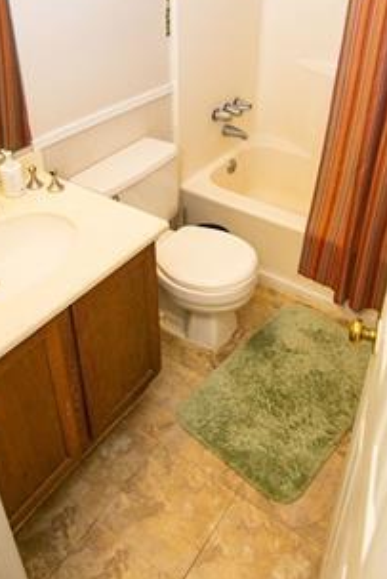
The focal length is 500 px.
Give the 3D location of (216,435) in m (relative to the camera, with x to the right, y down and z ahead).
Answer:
(0.09, 0.50, 1.96)

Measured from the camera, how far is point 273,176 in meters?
2.95

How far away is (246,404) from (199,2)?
1737mm

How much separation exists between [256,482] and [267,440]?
0.52ft

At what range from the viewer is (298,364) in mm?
2203

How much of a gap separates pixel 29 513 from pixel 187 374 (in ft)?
2.63

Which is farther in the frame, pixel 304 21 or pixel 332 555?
pixel 304 21

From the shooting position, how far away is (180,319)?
7.67 feet

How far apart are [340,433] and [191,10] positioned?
1843 millimetres

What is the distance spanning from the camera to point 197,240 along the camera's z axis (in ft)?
7.07

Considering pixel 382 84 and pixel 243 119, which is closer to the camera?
pixel 382 84

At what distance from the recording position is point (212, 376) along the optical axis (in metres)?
2.16

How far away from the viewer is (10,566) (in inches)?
44.6

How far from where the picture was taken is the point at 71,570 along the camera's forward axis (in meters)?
1.67

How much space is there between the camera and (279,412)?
203cm

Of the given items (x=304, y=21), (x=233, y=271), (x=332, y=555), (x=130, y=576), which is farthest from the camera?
(x=304, y=21)

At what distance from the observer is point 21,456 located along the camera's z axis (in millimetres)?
1453

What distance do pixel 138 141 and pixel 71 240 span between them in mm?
794

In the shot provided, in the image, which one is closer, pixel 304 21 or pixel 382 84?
pixel 382 84

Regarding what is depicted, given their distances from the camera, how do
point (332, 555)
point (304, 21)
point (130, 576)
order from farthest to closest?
point (304, 21), point (130, 576), point (332, 555)

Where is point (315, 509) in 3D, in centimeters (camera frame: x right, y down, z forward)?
(39, 68, 178)

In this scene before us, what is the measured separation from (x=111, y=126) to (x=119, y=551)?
1.46 metres

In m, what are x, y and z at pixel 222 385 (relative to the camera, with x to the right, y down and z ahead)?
(0.12, 0.36, 2.12)
